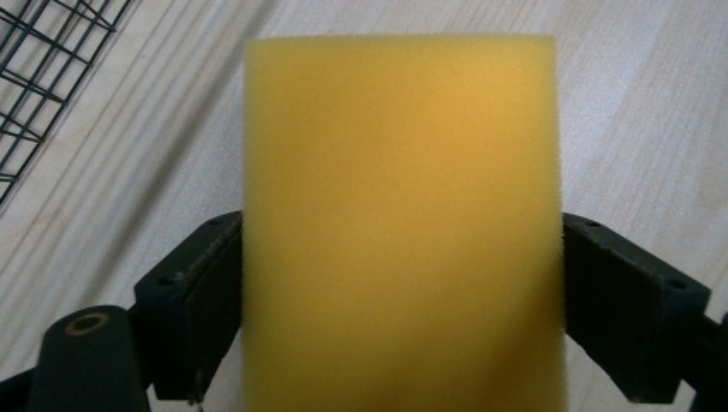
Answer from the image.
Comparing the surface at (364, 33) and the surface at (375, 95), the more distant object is the surface at (364, 33).
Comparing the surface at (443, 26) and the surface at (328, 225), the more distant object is the surface at (443, 26).
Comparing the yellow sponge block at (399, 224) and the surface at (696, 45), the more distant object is the surface at (696, 45).
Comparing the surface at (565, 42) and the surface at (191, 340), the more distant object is the surface at (565, 42).
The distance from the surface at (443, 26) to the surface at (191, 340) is 10.8 cm.
